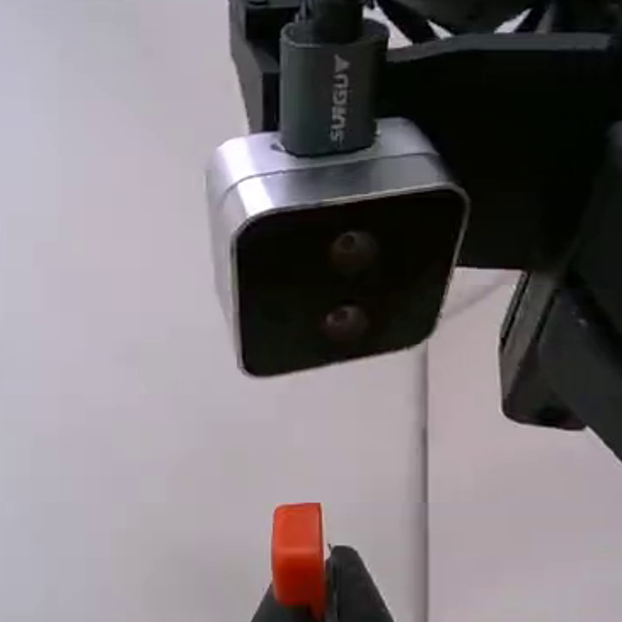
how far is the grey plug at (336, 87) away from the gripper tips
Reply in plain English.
The separation between the fingertips and the grey plug at (336, 87) measures 75 mm.
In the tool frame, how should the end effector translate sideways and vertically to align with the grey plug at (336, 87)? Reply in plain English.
To center the grey plug at (336, 87) on the tool axis, the gripper moves 2 mm to the right and 63 mm up.
